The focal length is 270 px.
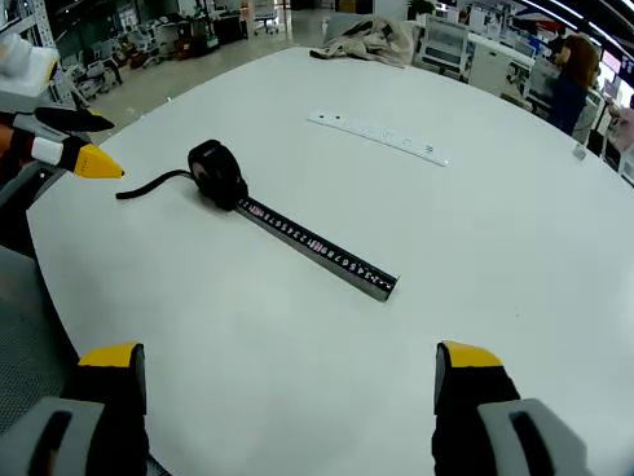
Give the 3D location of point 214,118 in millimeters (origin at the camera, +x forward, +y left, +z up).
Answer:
(548, 231, 271)

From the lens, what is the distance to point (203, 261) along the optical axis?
0.316 meters

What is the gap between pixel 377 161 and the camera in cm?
44.4

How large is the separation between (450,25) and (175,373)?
10.581 ft

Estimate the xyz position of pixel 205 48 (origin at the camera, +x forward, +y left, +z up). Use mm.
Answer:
(3462, 1804, 3141)

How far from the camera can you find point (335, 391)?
231 mm

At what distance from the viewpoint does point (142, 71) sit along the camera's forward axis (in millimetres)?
3325

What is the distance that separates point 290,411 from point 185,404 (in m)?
0.103

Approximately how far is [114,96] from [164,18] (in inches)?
83.15

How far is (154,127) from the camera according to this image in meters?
0.543

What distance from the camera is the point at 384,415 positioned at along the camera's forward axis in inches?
8.46

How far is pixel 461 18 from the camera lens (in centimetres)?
338.8

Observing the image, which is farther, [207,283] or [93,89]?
[93,89]

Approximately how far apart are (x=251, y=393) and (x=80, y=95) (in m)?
4.856

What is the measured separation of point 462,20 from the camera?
339.3 centimetres

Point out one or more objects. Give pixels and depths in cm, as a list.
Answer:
- blade (313, 246): 32.2 cm

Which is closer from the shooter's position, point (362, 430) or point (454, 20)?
point (362, 430)

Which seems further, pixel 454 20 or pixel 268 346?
pixel 454 20
